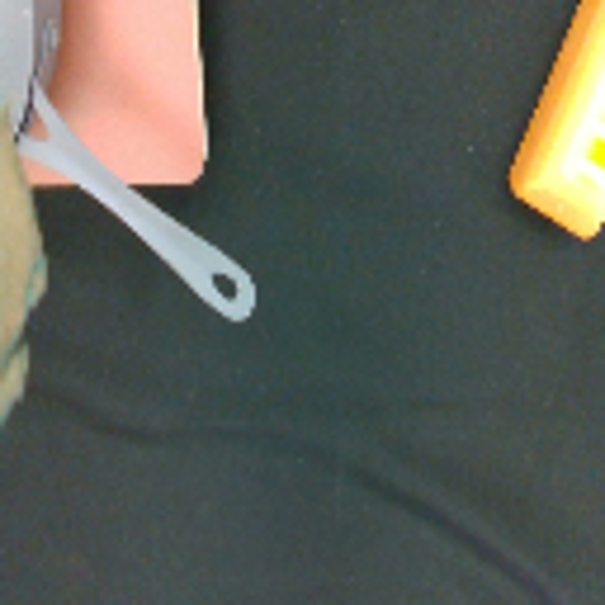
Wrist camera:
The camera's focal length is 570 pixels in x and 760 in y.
### What is the distance between the camera and the orange block located at (569, 148)?
0.288 meters

### How far into the scene is the spot at pixel (328, 210), counting from the camera?
0.316 meters

### Checking: how far is the spot at pixel (200, 536) from my camera right now?
0.377 meters

